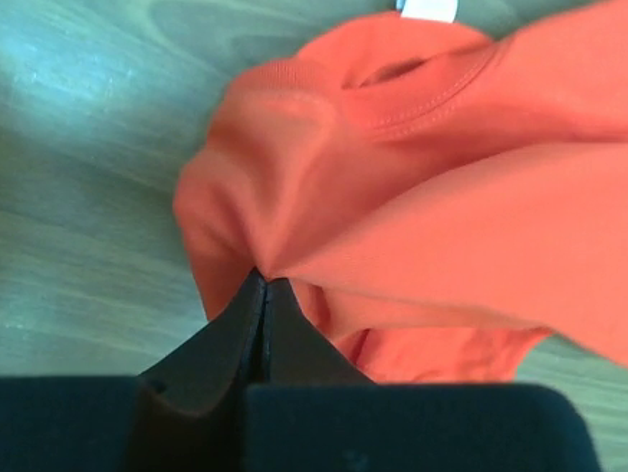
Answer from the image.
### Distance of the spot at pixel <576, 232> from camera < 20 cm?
No.

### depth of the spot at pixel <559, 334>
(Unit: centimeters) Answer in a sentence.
The distance between the lens and the spot at pixel <559, 334> is 30.3 cm.

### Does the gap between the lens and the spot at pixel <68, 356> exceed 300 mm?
No.

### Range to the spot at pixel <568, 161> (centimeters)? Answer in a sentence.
In this image, the depth of the spot at pixel <568, 161> is roughly 25.2 cm.

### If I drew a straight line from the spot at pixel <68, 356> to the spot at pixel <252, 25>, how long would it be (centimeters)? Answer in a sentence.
The vector from the spot at pixel <68, 356> to the spot at pixel <252, 25> has a length of 15.1 cm.

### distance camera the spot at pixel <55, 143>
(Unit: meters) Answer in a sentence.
From the viewpoint of this photo, the spot at pixel <55, 143> is 0.206 m away.

